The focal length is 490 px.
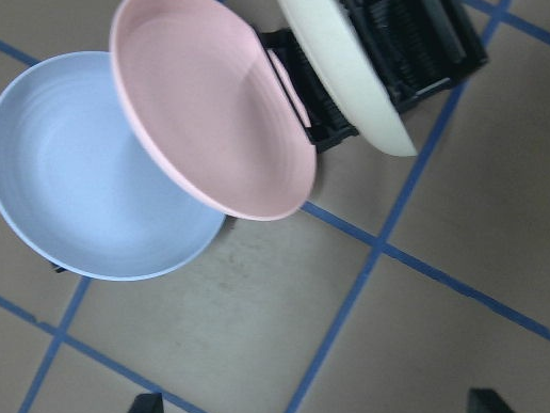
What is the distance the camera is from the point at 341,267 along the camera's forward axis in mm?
481

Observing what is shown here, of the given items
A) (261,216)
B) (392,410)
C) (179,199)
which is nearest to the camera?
(261,216)

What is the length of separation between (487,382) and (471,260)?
119 mm

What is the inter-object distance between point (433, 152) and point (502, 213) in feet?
0.29

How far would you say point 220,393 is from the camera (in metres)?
0.49

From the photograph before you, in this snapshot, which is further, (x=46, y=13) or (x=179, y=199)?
(x=46, y=13)

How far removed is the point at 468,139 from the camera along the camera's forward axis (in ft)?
1.54

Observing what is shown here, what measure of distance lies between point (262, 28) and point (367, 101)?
0.720ft

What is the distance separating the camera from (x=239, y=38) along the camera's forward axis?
44.3cm

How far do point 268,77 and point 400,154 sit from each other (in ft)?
0.52

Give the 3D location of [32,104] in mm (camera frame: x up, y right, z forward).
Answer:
(85, -201, 412)

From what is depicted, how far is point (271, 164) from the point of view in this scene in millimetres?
425

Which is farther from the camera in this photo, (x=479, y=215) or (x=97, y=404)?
(x=97, y=404)

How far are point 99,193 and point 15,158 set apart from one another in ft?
0.23

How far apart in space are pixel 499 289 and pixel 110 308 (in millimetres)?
385

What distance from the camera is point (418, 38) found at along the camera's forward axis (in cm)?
44.7

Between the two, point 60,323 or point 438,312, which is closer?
point 438,312

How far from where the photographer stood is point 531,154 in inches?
18.25

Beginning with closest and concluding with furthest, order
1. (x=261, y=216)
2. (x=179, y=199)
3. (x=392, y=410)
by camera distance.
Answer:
(x=261, y=216) < (x=179, y=199) < (x=392, y=410)

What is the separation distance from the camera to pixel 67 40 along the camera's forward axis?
50.0 cm

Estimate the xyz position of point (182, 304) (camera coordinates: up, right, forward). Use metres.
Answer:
(-0.099, -0.093, 0.496)

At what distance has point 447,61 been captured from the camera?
17.36 inches

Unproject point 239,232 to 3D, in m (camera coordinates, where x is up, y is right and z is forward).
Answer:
(-0.025, -0.035, 0.490)
